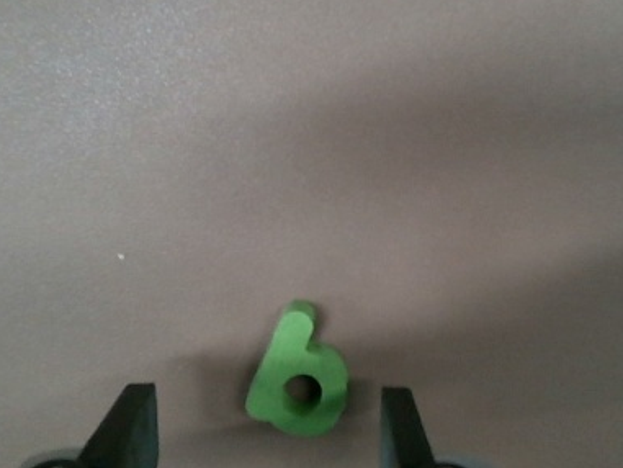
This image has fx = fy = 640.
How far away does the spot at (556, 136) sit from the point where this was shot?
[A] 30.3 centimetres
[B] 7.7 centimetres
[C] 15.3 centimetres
[C] 15.3 centimetres

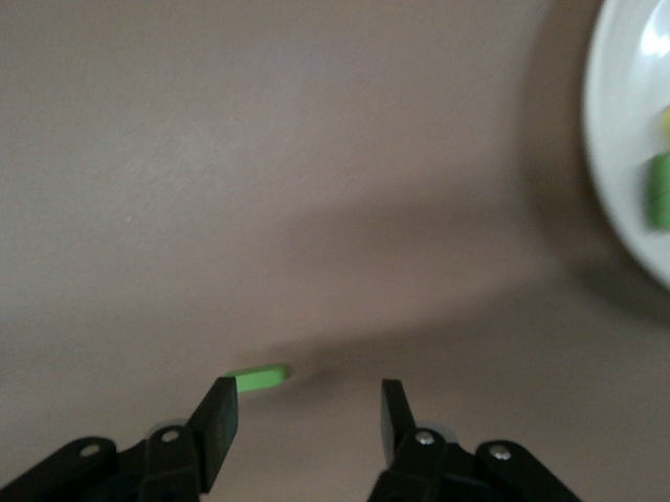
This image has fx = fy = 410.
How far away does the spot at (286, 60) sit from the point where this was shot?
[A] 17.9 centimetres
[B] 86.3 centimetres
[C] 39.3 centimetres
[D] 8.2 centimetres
[A] 17.9 centimetres

